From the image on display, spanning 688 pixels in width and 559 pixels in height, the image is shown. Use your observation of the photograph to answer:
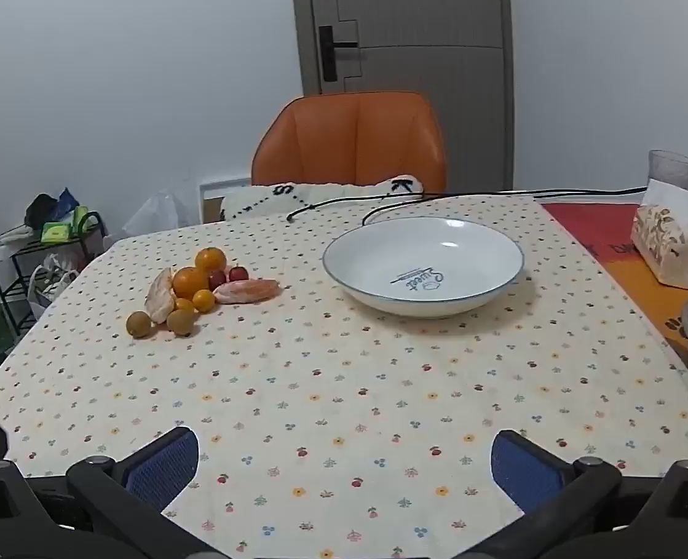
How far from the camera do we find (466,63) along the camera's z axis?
67.23 inches

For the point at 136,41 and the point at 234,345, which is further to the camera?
the point at 136,41

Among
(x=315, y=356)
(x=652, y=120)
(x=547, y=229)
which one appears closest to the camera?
(x=315, y=356)

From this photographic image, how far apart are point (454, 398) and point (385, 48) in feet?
5.564

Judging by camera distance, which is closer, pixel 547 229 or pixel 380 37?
pixel 547 229

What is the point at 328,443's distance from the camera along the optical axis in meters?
0.293

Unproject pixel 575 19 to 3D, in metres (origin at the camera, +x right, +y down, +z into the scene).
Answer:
(0.722, -0.840, 1.147)

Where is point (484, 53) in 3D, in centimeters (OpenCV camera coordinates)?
(57.9, -95.3, 168.9)

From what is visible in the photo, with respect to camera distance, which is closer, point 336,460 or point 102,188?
point 336,460

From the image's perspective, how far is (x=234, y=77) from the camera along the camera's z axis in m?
1.710

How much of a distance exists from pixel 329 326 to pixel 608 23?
1.219m

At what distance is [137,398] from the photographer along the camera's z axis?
0.350 meters

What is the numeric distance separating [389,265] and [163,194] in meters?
1.485

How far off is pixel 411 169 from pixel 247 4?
3.832 ft

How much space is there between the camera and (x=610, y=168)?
115.1 centimetres

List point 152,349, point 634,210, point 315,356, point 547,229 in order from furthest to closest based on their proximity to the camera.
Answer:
point 634,210
point 547,229
point 152,349
point 315,356

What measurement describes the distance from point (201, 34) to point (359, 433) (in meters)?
1.819

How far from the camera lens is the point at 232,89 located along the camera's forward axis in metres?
1.730

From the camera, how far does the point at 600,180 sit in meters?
1.223

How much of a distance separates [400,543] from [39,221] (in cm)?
209.7

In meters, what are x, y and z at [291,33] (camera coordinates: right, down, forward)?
(-0.208, -0.988, 1.644)

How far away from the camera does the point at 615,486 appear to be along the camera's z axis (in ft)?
0.232

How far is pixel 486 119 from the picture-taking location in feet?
5.966
